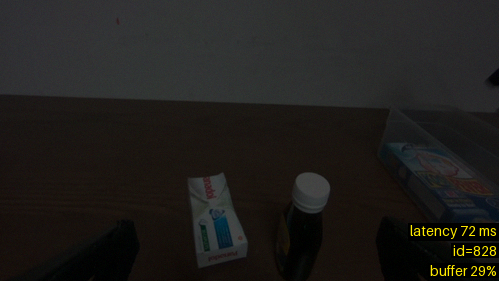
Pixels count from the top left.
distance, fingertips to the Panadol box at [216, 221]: 183 mm
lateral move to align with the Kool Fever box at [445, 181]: right 240 mm
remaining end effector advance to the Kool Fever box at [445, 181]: 186 mm
